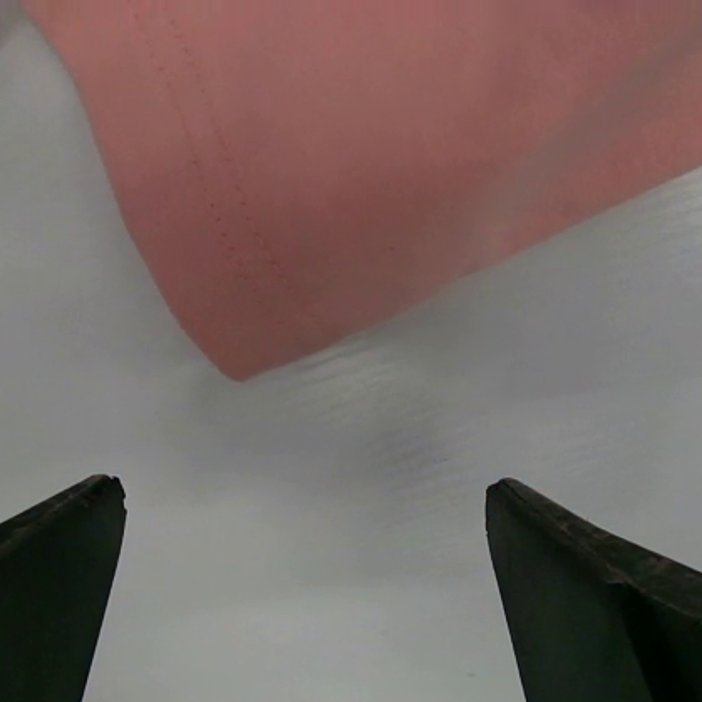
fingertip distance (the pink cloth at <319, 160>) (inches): 3
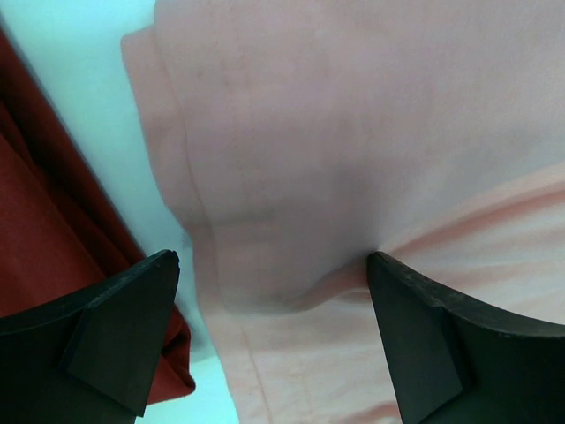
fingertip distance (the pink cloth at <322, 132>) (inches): 2
